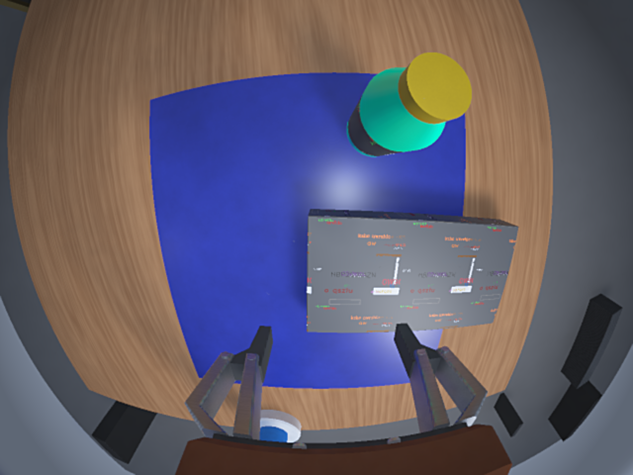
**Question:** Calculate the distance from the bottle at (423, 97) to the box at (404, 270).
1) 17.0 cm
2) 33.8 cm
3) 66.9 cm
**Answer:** 1

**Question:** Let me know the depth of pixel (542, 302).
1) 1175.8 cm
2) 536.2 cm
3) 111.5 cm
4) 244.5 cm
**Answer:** 3

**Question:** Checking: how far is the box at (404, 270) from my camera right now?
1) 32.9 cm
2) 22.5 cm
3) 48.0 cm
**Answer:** 2

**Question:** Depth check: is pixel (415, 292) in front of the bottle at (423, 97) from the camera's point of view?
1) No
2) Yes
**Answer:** 1

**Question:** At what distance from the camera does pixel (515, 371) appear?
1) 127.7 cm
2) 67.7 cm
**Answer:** 1

